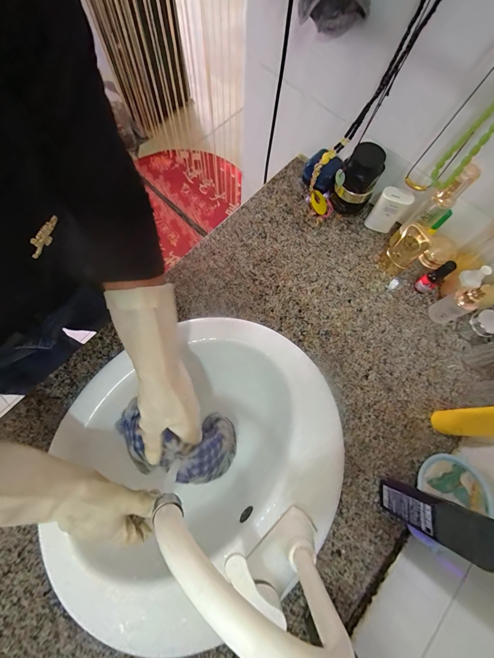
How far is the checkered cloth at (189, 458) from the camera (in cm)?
44.7
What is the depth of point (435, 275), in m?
0.515
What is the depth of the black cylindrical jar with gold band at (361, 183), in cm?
55.3
